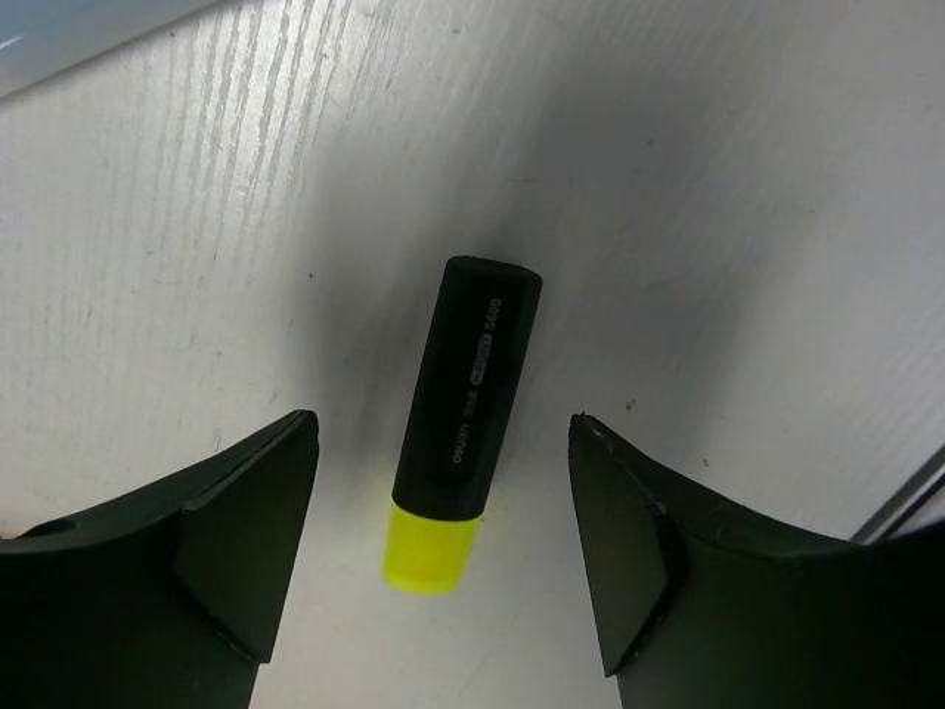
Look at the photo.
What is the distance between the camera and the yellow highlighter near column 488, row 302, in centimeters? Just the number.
13.9
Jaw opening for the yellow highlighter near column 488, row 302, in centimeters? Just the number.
2.6
